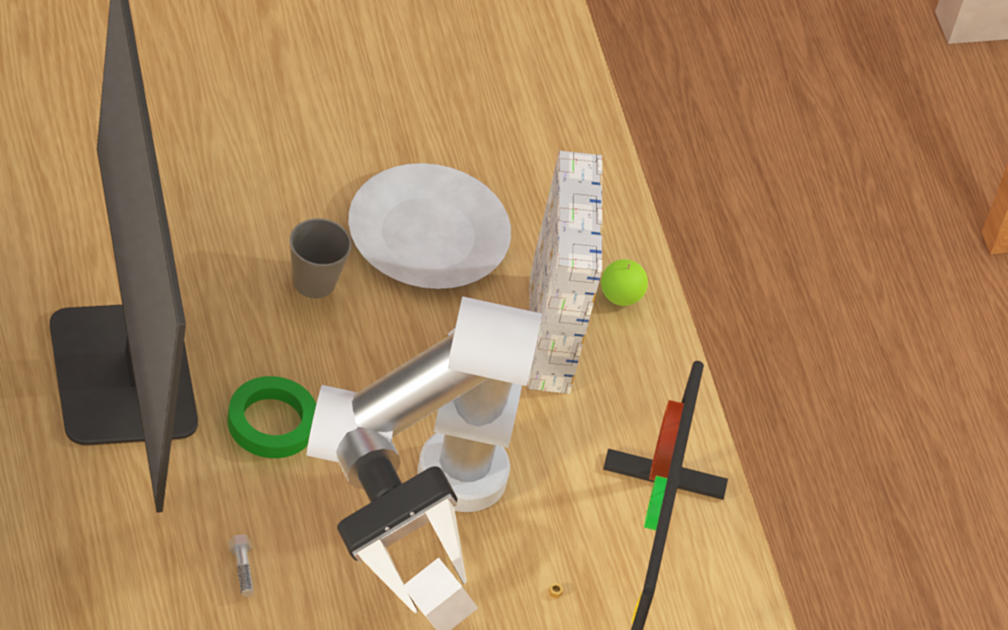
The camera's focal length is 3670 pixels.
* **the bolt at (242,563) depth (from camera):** 4.52m
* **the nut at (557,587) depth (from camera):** 4.59m
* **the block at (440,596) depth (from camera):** 4.18m
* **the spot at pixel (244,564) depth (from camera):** 4.52m
